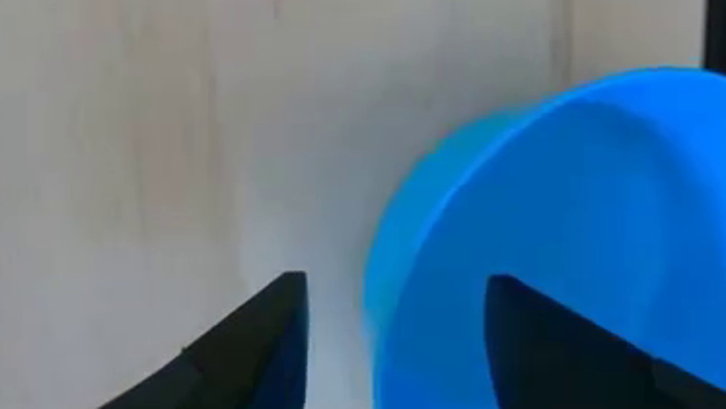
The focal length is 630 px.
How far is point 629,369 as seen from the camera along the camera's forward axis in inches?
2.86

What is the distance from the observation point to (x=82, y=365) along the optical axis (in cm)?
14.6

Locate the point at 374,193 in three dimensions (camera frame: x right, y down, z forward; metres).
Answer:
(0.003, -0.003, 0.154)

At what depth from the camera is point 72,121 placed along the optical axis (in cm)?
13.0

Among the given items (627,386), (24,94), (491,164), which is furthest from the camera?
(491,164)

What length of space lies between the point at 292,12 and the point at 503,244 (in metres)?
0.08

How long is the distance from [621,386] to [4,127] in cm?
12.2

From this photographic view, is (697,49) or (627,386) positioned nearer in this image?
(627,386)

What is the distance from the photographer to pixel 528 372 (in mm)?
87

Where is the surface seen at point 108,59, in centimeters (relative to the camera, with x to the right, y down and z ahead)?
(-5.3, -3.0, 12.9)

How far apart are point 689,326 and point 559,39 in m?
0.08

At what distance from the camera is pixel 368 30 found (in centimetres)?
14.2

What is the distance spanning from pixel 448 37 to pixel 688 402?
0.10 metres

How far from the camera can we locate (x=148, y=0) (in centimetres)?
12.8

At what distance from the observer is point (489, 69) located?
0.15 meters

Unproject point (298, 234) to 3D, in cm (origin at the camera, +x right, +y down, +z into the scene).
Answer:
(-1.5, 0.7, 15.1)

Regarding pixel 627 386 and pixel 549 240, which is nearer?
pixel 627 386

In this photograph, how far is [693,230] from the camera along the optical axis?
15.9cm

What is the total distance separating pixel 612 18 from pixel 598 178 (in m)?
0.04

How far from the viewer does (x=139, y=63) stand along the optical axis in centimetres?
13.1

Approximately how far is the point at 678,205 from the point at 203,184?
0.12 meters

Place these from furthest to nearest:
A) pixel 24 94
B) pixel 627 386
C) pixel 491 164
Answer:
pixel 491 164 → pixel 24 94 → pixel 627 386

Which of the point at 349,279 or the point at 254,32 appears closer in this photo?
the point at 254,32
